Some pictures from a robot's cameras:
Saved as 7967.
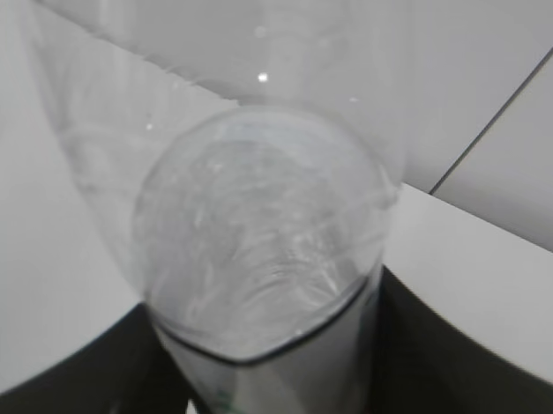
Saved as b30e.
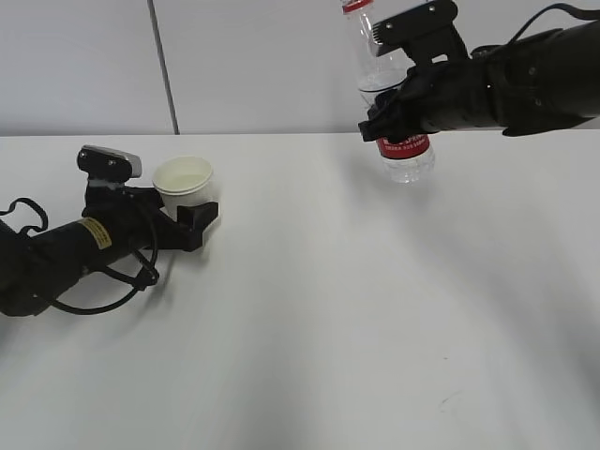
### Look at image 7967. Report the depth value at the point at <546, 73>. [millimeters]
265 millimeters

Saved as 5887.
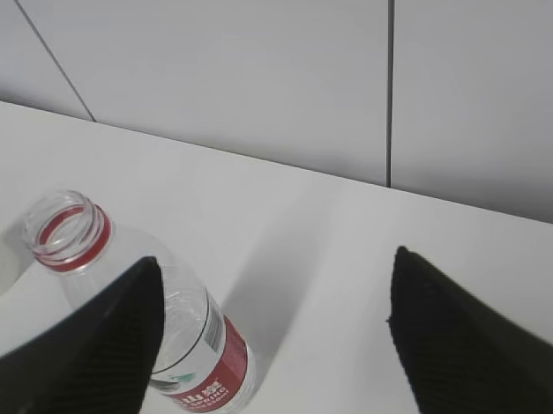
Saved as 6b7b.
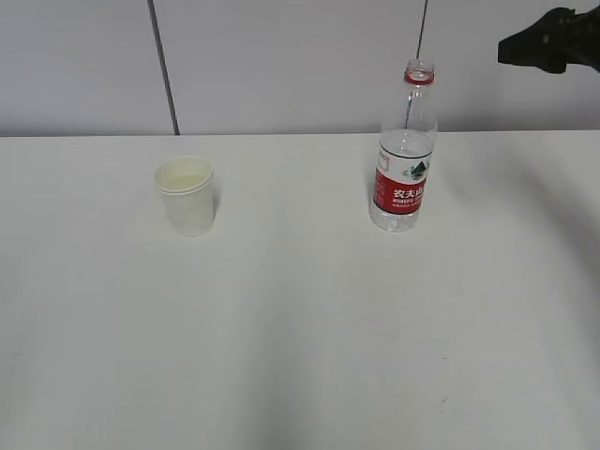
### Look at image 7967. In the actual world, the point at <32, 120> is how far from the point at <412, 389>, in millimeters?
339 millimeters

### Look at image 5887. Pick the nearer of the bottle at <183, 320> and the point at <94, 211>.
The point at <94, 211>

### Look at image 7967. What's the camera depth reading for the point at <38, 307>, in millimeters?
258 millimeters

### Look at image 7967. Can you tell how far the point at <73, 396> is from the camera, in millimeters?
63 millimeters

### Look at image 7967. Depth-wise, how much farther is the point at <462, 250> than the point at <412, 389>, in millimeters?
261 millimeters

